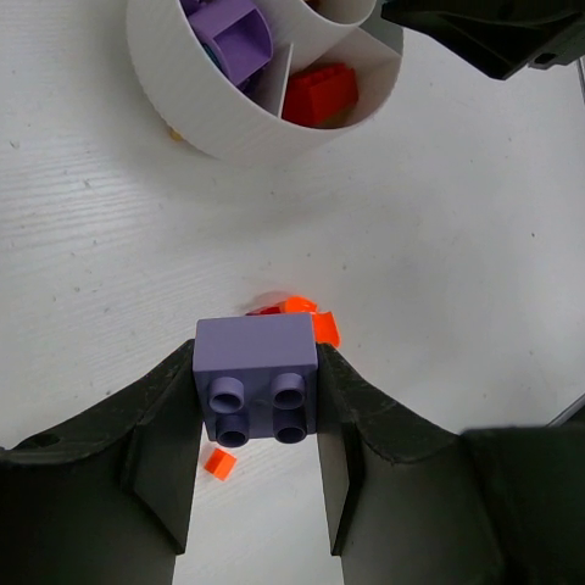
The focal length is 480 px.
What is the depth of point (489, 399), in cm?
46.6
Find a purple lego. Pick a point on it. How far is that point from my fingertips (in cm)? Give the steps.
Where the fingertips would meet: at (257, 351), depth: about 14.9 cm
Purple lego: at (255, 365), depth: about 12.1 cm
Forward = object depth - fingertip depth = 12.1 - 14.9 = -2.8 cm
Right of the fingertips: about 0.0 cm
Down from the fingertips: about 0.0 cm
Distance = sqrt(forward^2 + right^2 + down^2) = sqrt((-2.8)^2 + 0.0^2 + 0.0^2) = 2.8 cm
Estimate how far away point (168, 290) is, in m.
0.301
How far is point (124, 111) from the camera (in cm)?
29.0
